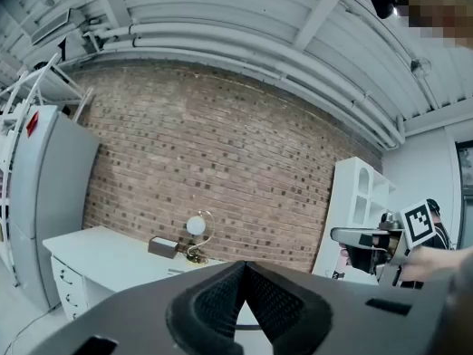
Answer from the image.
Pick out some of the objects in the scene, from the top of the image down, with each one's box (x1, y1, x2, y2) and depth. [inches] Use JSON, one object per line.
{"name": "white metal rack", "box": [313, 158, 395, 278], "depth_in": 40.9}
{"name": "white shelf", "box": [358, 167, 370, 196], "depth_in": 43.6}
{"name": "white shelf", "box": [352, 195, 367, 225], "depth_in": 42.8}
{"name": "desk lamp", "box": [186, 210, 215, 264], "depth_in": 35.2}
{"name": "brown box", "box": [148, 236, 179, 259], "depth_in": 33.2}

